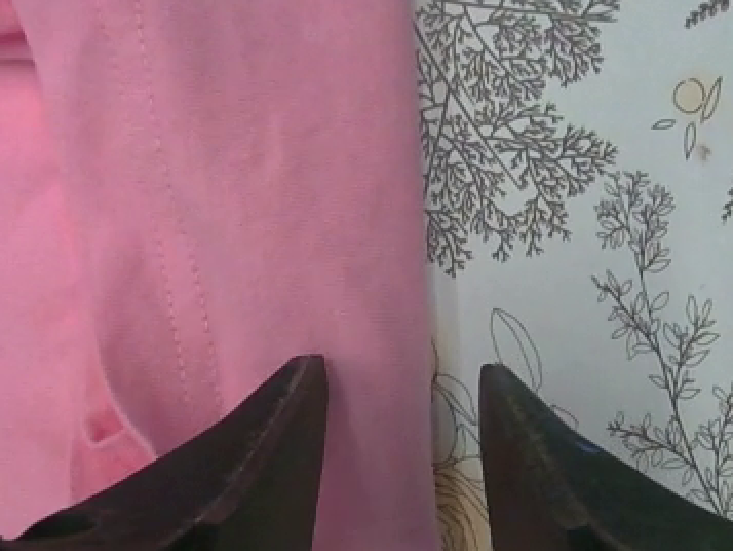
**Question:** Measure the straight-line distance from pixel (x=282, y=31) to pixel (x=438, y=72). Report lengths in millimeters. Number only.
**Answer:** 37

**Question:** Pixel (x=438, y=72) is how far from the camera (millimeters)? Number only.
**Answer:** 172

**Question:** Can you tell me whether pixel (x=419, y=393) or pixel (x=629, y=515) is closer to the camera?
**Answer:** pixel (x=629, y=515)

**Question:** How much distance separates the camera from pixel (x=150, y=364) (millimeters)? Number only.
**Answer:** 155

